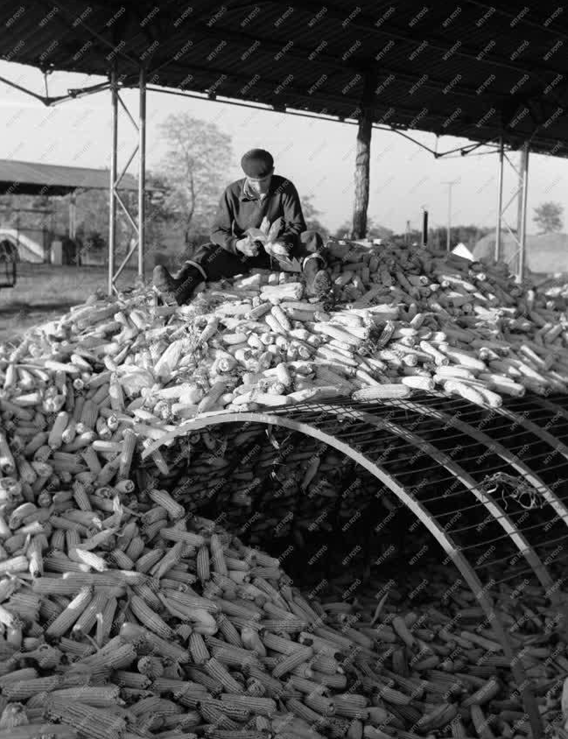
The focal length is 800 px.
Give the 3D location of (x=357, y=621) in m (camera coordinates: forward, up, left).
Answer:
(6.58, -2.06, -0.60)

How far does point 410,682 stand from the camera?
573 centimetres

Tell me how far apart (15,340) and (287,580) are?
366 centimetres

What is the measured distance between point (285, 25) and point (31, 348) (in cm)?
692

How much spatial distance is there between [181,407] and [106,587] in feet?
5.19

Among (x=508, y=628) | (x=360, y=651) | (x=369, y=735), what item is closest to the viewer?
(x=369, y=735)

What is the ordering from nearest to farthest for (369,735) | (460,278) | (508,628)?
(369,735) → (508,628) → (460,278)

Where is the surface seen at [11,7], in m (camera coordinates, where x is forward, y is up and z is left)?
(10.15, 4.56, 3.43)

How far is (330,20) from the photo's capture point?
37.4 feet

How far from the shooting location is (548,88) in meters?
15.2

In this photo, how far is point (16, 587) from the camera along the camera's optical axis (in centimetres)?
505

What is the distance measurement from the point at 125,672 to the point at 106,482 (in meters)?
1.77

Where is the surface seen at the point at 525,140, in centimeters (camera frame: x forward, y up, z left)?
(1798, 511, -540)

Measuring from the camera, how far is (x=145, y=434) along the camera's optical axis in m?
6.20

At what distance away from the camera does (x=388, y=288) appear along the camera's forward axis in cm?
768

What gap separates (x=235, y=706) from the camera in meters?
4.55

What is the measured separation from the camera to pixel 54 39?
1140 centimetres

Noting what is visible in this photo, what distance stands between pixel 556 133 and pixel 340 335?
15755mm

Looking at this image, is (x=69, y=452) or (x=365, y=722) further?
(x=69, y=452)

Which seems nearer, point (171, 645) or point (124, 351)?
point (171, 645)

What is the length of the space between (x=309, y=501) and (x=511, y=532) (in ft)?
9.71

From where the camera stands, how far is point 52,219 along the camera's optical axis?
3806 cm
